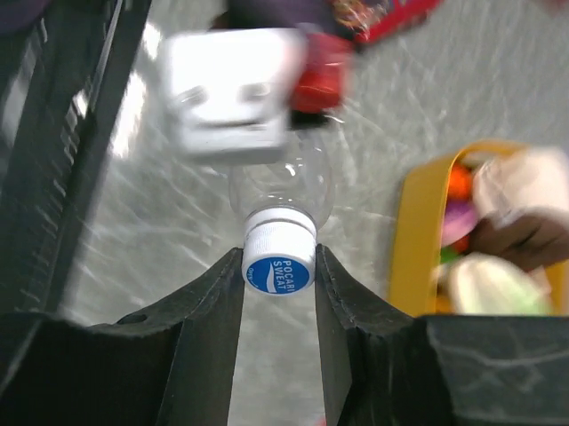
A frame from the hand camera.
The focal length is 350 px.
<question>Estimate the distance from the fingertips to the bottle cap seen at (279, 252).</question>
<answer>2.5 cm</answer>
